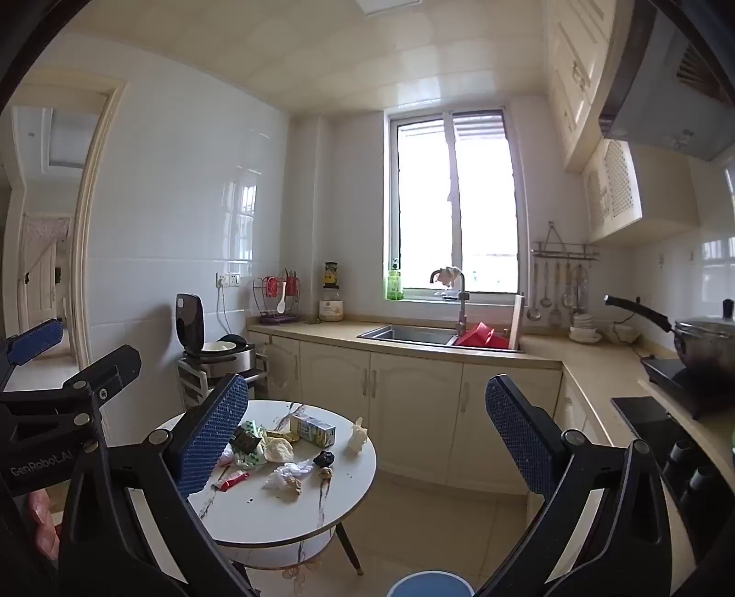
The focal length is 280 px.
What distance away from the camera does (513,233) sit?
1385mm

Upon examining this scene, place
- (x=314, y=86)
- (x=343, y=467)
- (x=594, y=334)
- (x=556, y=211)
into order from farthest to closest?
(x=314, y=86) → (x=556, y=211) → (x=594, y=334) → (x=343, y=467)

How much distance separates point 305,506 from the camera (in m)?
0.338

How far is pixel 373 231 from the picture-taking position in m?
1.652

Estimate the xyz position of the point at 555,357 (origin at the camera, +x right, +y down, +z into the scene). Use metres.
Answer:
(0.701, 0.220, 0.851)

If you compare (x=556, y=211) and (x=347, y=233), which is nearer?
(x=556, y=211)

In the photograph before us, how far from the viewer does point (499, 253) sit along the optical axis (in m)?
1.427

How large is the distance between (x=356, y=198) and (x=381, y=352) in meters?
1.016

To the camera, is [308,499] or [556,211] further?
[556,211]

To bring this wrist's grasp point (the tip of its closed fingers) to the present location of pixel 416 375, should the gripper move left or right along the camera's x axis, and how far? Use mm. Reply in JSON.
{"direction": "right", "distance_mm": 201}

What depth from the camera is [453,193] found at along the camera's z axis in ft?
4.952

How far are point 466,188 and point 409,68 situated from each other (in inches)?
30.70

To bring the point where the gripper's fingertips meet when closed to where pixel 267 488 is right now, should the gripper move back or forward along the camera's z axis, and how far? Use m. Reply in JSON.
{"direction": "forward", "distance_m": 0.242}

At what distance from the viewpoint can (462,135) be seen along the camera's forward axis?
1478 millimetres

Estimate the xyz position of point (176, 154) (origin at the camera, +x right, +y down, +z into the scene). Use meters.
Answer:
(-0.903, -0.689, 1.025)

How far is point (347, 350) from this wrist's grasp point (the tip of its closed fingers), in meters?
1.075

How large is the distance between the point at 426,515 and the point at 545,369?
75.3 centimetres

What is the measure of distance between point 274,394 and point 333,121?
180.0 cm

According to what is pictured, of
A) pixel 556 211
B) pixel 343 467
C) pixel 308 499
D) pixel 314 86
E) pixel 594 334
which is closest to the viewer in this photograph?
pixel 308 499

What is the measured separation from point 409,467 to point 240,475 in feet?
3.010

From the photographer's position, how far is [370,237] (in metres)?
1.660

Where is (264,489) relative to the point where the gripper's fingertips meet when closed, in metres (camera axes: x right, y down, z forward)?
(-0.165, 0.280, 0.239)

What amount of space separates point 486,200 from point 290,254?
1.214 metres

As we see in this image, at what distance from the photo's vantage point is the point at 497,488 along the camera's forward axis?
89.8cm

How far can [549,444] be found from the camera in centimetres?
6.1

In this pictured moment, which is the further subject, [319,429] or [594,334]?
[594,334]

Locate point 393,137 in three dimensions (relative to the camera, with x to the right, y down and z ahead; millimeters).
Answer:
(196, -1049, 1665)
